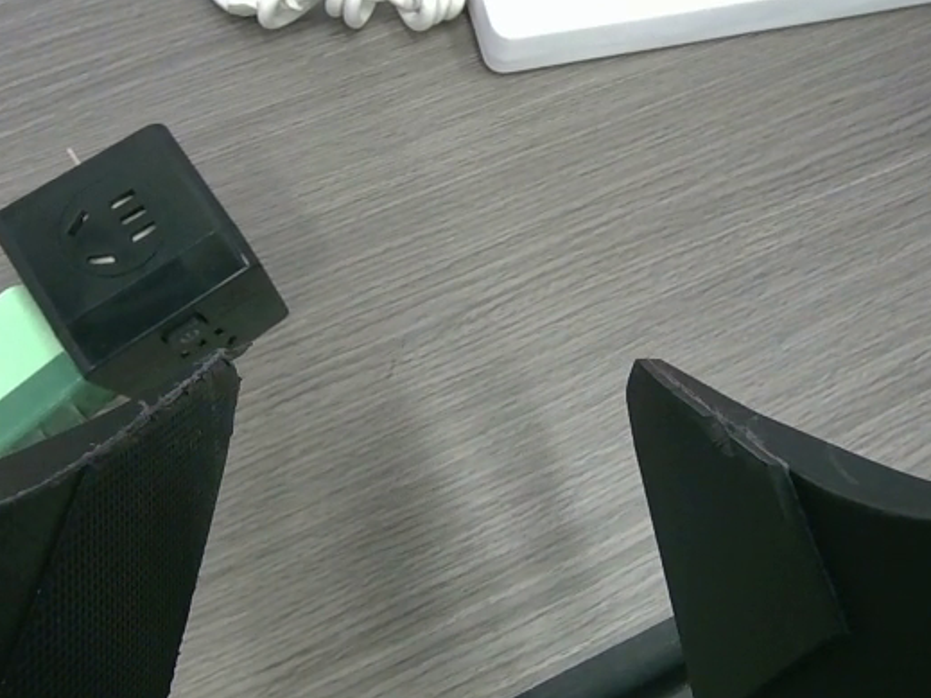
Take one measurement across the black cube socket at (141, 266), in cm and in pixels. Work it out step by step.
Physical size ~ 5.8 cm
Edge pixels: (49, 322), (227, 215)
Size in the image = sqrt((227 - 49)**2 + (322 - 215)**2) = 208 px
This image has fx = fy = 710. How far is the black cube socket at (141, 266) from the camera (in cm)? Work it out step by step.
Distance = focal length * physical size / size in the image = 710 * 5.8 / 208 = 19.8 cm
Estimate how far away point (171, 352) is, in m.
0.215
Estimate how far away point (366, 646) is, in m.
0.229
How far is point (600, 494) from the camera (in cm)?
24.8
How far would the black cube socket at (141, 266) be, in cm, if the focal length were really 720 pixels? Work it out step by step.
Distance = focal length * physical size / size in the image = 720 * 5.8 / 208 = 20.1 cm
